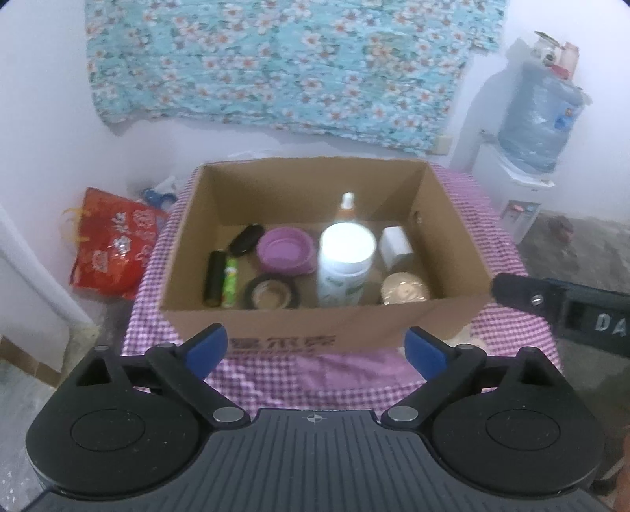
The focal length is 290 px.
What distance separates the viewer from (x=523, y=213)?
885 mm

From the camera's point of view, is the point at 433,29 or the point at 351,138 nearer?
the point at 433,29

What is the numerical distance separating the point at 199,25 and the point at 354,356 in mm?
879

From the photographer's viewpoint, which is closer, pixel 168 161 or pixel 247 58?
pixel 247 58

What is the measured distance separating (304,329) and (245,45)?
795mm

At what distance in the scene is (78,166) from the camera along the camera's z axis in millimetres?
627

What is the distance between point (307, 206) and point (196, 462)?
366mm

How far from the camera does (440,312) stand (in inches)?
9.76

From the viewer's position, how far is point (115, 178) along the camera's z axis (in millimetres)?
835

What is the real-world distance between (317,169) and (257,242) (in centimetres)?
12.1

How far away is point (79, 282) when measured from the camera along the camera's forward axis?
1.721 ft

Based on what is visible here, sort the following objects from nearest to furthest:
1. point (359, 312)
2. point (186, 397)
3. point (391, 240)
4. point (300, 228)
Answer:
1. point (186, 397)
2. point (359, 312)
3. point (391, 240)
4. point (300, 228)

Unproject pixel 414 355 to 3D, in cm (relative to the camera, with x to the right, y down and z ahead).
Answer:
(4.2, 4.2, 11.7)

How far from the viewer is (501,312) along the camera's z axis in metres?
0.331

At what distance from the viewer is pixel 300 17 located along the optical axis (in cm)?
60.0

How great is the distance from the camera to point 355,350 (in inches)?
11.57

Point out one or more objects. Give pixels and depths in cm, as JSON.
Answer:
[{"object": "cardboard box", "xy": [315, 321], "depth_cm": 23.6}]

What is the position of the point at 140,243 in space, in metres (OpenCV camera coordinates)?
(-0.463, -0.037, 0.676)
